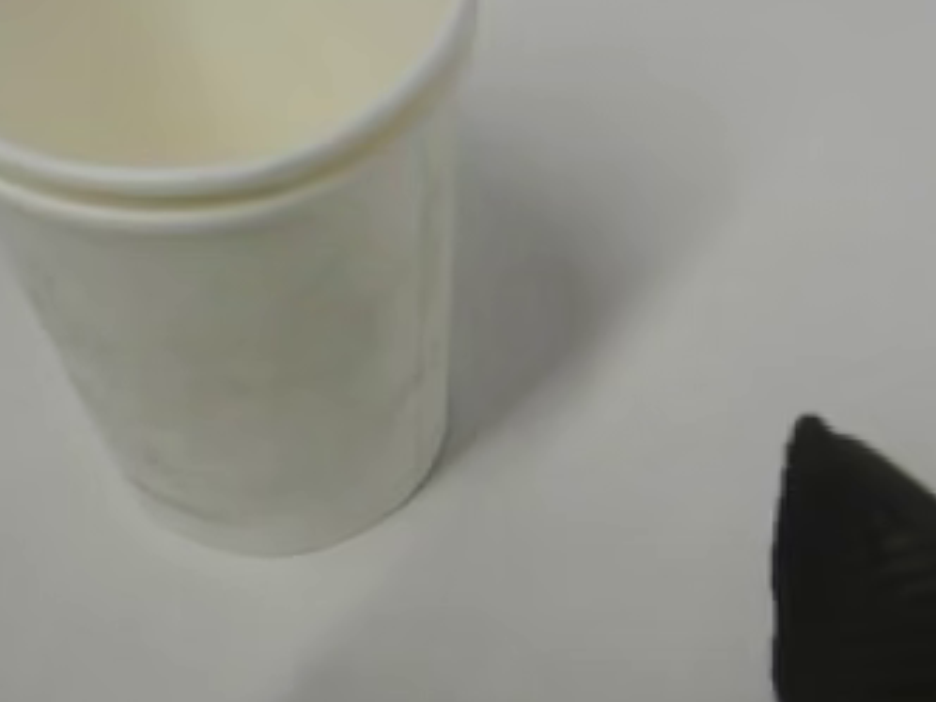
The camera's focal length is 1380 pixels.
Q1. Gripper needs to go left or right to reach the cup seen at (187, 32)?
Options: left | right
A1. left

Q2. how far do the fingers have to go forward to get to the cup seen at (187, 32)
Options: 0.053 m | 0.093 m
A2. 0.093 m

